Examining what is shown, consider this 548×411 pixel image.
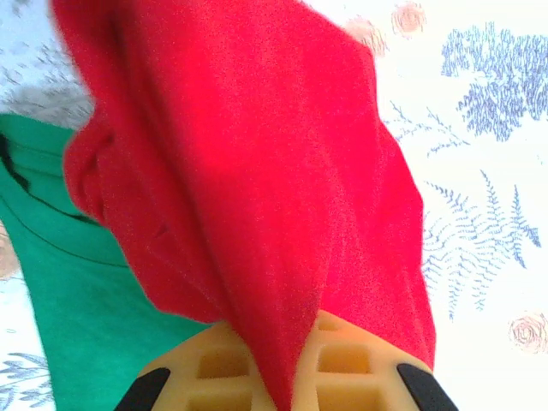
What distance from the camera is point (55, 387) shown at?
0.678 feet

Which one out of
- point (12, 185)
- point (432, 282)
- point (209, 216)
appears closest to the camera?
point (209, 216)

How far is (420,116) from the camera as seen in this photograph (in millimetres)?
236

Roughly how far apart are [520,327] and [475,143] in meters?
0.134

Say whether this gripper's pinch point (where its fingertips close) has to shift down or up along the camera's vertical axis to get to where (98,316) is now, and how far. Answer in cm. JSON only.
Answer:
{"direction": "down", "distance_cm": 3.4}

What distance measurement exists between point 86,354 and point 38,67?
0.189 meters

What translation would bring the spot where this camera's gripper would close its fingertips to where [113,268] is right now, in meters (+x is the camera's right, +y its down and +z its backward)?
(-0.102, 0.004, -0.110)

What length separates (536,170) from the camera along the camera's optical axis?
0.241m

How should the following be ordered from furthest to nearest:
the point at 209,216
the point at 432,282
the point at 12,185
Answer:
the point at 432,282 → the point at 12,185 → the point at 209,216

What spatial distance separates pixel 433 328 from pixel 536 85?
0.635 feet

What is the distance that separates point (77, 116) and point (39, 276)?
0.104m

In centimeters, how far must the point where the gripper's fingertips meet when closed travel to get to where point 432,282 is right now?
17.4

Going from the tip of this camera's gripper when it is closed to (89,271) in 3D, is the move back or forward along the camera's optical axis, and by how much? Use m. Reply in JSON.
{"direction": "forward", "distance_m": 0.110}

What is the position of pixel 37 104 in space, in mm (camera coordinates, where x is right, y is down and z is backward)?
(-157, -67, -216)

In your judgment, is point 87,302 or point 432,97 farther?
point 432,97

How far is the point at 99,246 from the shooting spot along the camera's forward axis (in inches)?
7.96

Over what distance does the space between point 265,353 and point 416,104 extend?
0.727ft

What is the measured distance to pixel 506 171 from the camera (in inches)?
9.40

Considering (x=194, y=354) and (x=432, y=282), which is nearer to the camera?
(x=194, y=354)

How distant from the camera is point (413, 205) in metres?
0.221

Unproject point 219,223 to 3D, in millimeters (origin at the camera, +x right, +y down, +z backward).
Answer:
(-12, 4, -69)

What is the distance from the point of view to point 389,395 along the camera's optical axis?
0.189 ft

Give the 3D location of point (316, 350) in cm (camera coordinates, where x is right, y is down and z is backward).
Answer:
(0.8, 3.0, -7.0)

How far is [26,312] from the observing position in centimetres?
21.0

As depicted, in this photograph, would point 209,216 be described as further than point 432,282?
No

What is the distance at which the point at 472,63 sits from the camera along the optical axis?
242 millimetres

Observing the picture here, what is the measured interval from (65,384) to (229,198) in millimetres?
213
